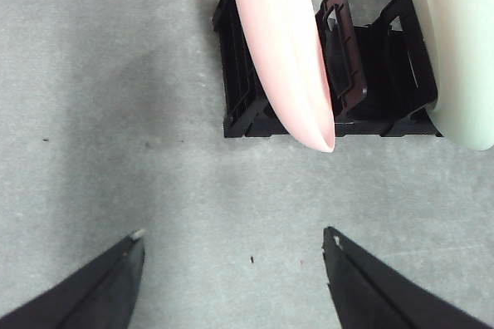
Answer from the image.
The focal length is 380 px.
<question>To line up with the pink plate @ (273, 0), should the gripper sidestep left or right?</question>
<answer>right</answer>
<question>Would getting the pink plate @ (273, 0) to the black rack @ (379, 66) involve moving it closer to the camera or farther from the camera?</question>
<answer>farther</answer>
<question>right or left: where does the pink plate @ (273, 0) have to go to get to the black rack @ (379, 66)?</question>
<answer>right</answer>
